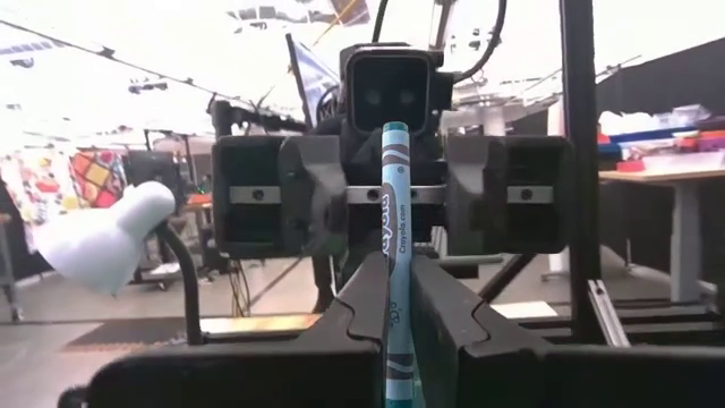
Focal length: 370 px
Between the blue crayon at (395, 237) and pixel (49, 289), the nearer to the camera turns out to be the blue crayon at (395, 237).
Seen from the camera, of pixel (48, 201) and pixel (142, 16) the further one is pixel (48, 201).
Relative to the camera, pixel (297, 317) sits at a depth of 0.80 m.
